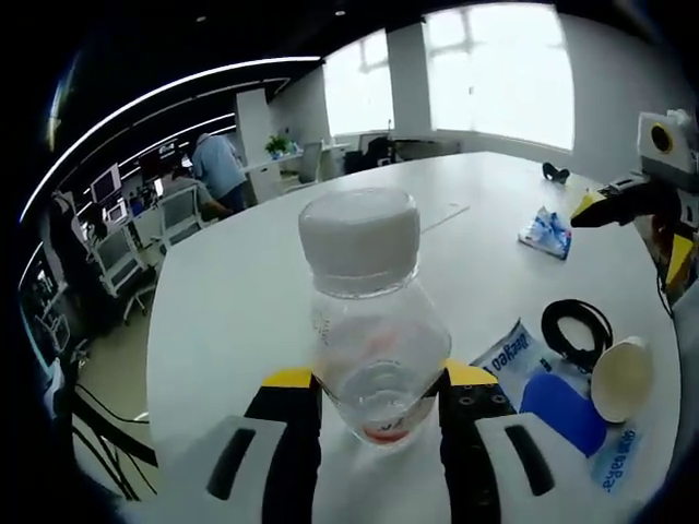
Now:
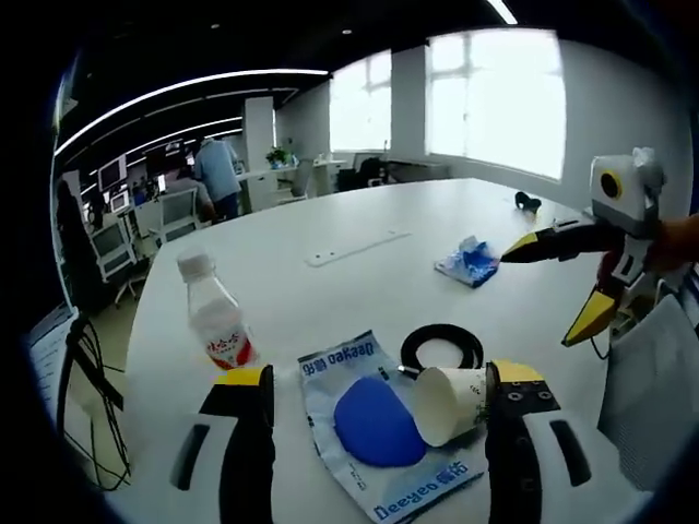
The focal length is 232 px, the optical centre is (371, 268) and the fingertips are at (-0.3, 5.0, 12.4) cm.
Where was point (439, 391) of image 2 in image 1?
[630, 366]
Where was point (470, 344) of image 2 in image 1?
[595, 316]
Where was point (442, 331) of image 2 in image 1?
[564, 308]
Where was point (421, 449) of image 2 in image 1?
[602, 430]
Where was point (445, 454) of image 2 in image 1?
[618, 427]
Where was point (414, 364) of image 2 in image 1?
[564, 347]
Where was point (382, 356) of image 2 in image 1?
[538, 346]
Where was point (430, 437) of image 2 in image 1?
[614, 414]
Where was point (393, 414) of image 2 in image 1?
[574, 405]
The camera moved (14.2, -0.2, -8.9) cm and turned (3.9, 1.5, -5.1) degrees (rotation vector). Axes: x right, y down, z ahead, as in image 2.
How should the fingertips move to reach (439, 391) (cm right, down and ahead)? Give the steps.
In image 1: (630, 366)
Lens distortion: too large to triangulate
Depth by eye ~ 16.8 cm
Right of the camera ~ 5.6 cm
Down from the camera ~ 10.2 cm
Offset = (right, down, depth) - fingertips = (5.6, 10.2, 16.8) - (-0.3, 5.0, 12.4) = (5.9, 5.2, 4.4) cm
If I closed now, would that point be between the fingertips? no
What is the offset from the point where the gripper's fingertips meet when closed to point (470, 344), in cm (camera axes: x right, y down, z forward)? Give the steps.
In image 1: (595, 316)
Lens distortion: too large to triangulate
Depth by eye ~ 27.9 cm
Right of the camera ~ 13.2 cm
Down from the camera ~ 10.1 cm
Offset = (right, down, depth) - fingertips = (13.2, 10.1, 27.9) - (-0.3, 5.0, 12.4) = (13.5, 5.1, 15.5) cm
If I closed now, would that point be between the fingertips? no
